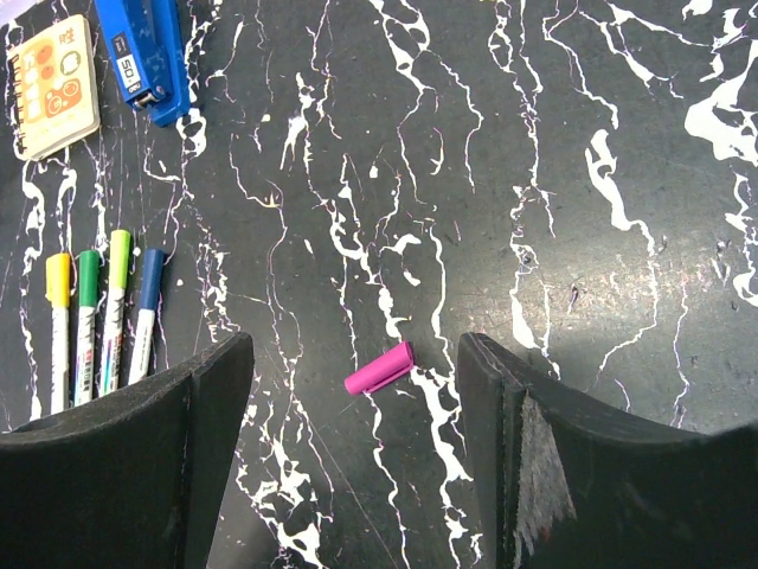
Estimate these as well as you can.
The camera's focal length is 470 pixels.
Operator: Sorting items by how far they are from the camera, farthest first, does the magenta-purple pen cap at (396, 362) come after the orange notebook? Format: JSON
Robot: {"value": "yes"}
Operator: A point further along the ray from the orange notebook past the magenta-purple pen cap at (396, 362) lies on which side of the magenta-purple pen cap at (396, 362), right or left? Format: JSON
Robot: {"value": "right"}
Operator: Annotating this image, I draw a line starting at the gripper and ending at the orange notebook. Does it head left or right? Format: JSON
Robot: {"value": "left"}
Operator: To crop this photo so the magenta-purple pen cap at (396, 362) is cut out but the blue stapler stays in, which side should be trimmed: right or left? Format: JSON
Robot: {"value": "right"}
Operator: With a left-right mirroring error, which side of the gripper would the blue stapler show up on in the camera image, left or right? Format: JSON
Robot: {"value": "right"}
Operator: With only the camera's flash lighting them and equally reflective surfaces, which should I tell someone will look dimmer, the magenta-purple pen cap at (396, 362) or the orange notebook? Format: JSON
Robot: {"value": "the orange notebook"}
